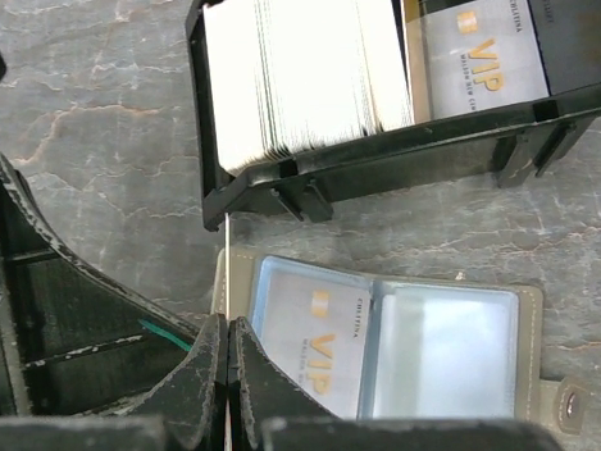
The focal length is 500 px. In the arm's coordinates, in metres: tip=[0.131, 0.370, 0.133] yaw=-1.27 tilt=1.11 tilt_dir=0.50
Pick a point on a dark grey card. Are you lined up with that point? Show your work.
Dark grey card: at (583, 13)
Where the gripper would land if lowered straight down: (313, 343)
Offset right in the image ~ 0.136 m
Offset up in the image ~ 0.147 m
Image right, in the arm's axes = (cos(yaw), sin(yaw)) = (cos(-1.27), sin(-1.27)) = (0.296, -0.955)
Image up, in the arm's axes = (-sin(yaw), cos(yaw)) = (0.955, 0.296)
Move = offset right * image right + offset up * image up = 0.136 * (0.296, -0.955) + 0.147 * (0.955, 0.296) = (0.181, -0.086) m
Target = tip + move = (0.131, 0.370) + (0.181, -0.086) = (0.312, 0.284) m
Distance to move = sqrt(0.181**2 + (-0.086)**2) = 0.200 m
Lined up (within 0.02 m)? 0.200 >= 0.02, so no
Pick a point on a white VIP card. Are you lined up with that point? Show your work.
White VIP card: at (481, 57)
Where the gripper would land if lowered straight down: (313, 343)
Offset right in the image ~ 0.091 m
Offset up in the image ~ 0.136 m
Image right, in the arm's axes = (cos(yaw), sin(yaw)) = (cos(-1.27), sin(-1.27)) = (0.296, -0.955)
Image up, in the arm's axes = (-sin(yaw), cos(yaw)) = (0.955, 0.296)
Move = offset right * image right + offset up * image up = 0.091 * (0.296, -0.955) + 0.136 * (0.955, 0.296) = (0.157, -0.047) m
Target = tip + move = (0.131, 0.370) + (0.157, -0.047) = (0.288, 0.323) m
Distance to move = sqrt(0.157**2 + (-0.047)**2) = 0.164 m
Lined up (within 0.02 m)? 0.164 >= 0.02, so no
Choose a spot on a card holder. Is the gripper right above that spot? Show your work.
Card holder: at (442, 346)
Where the gripper would land if lowered straight down: (313, 343)
Offset right in the image ~ 0.062 m
Offset up in the image ~ -0.003 m
Image right, in the arm's axes = (cos(yaw), sin(yaw)) = (cos(-1.27), sin(-1.27)) = (0.296, -0.955)
Image up, in the arm's axes = (-sin(yaw), cos(yaw)) = (0.955, 0.296)
Move = offset right * image right + offset up * image up = 0.062 * (0.296, -0.955) + (-0.003) * (0.955, 0.296) = (0.015, -0.060) m
Target = tip + move = (0.131, 0.370) + (0.015, -0.060) = (0.146, 0.310) m
Distance to move = sqrt(0.015**2 + (-0.060)**2) = 0.062 m
Lined up (within 0.02 m)? 0.062 >= 0.02, so no
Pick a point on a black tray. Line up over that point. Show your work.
Black tray: at (250, 192)
Where the gripper would land if lowered straight down: (313, 343)
Offset right in the image ~ -0.008 m
Offset up in the image ~ 0.058 m
Image right, in the arm's axes = (cos(yaw), sin(yaw)) = (cos(-1.27), sin(-1.27)) = (0.296, -0.955)
Image up, in the arm's axes = (-sin(yaw), cos(yaw)) = (0.955, 0.296)
Move = offset right * image right + offset up * image up = -0.008 * (0.296, -0.955) + 0.058 * (0.955, 0.296) = (0.053, 0.025) m
Target = tip + move = (0.131, 0.370) + (0.053, 0.025) = (0.184, 0.395) m
Distance to move = sqrt(0.053**2 + 0.025**2) = 0.059 m
Lined up already (within 0.02 m)? 0.059 >= 0.02, so no
